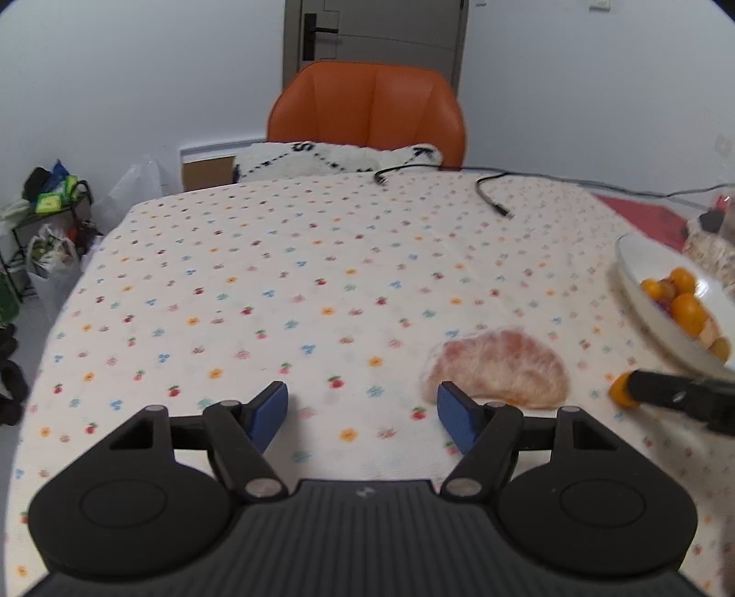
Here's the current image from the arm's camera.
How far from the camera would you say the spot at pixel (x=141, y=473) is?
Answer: 5.5 centimeters
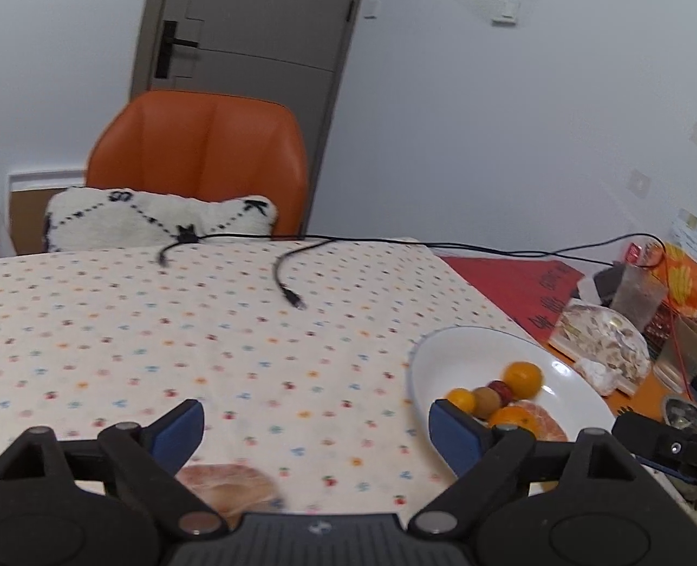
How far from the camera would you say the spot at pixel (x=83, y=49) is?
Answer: 105.5 centimeters
